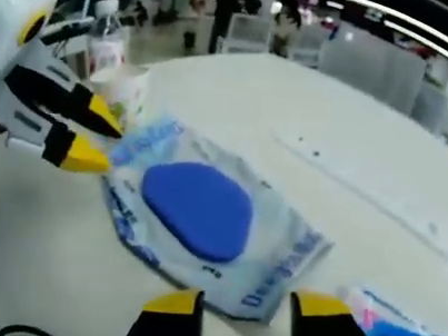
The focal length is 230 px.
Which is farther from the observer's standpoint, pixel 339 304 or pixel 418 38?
pixel 418 38

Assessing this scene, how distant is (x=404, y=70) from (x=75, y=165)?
114.7cm

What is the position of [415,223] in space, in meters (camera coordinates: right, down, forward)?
(0.240, 0.064, 0.219)

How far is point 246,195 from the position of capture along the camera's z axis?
207 mm

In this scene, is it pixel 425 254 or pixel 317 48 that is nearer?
pixel 425 254

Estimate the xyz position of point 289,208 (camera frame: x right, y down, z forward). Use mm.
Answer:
(58, 36, 203)

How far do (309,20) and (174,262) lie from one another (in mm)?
3456

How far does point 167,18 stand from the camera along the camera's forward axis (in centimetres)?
428.6

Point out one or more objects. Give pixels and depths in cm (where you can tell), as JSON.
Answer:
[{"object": "paper cup", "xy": [127, 90], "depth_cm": 24.0}, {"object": "small blue-and-white packet", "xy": [410, 335], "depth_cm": 10.2}, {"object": "long white power strip", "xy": [366, 196], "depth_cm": 24.7}, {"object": "water bottle", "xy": [107, 40]}]

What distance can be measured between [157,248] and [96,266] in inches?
2.05

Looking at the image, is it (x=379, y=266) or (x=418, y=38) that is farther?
(x=418, y=38)

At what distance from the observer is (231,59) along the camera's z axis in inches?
27.49

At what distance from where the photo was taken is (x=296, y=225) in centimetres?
18.9

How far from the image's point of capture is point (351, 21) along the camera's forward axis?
2310 mm

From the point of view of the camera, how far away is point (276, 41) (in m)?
2.335

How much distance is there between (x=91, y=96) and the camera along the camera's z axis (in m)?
0.186

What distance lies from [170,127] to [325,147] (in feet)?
0.717

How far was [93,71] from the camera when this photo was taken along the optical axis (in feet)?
0.928
